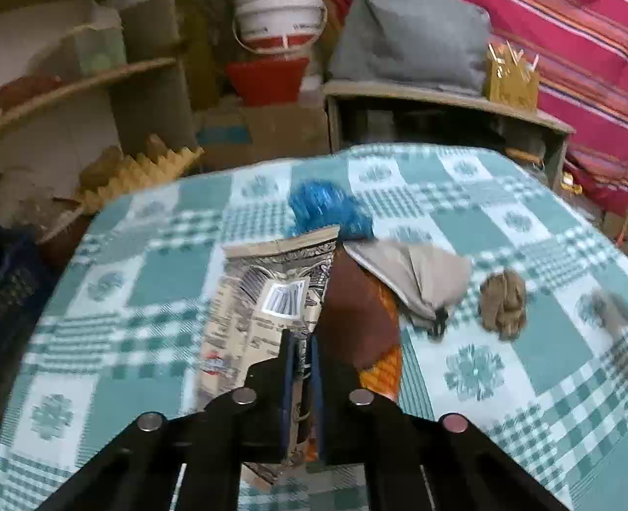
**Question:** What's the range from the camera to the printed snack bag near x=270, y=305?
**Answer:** about 133 mm

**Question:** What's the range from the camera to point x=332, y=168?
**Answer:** about 409 mm

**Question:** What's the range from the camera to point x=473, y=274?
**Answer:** about 246 mm

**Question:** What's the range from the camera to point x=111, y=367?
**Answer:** about 185 mm

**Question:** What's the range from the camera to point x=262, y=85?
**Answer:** about 684 mm

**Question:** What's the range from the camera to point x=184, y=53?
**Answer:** about 567 mm

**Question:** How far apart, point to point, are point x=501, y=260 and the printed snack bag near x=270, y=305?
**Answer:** about 242 mm

